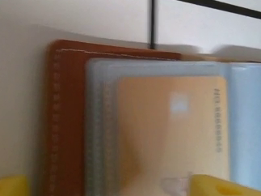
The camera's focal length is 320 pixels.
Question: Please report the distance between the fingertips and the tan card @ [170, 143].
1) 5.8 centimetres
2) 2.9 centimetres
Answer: 2) 2.9 centimetres

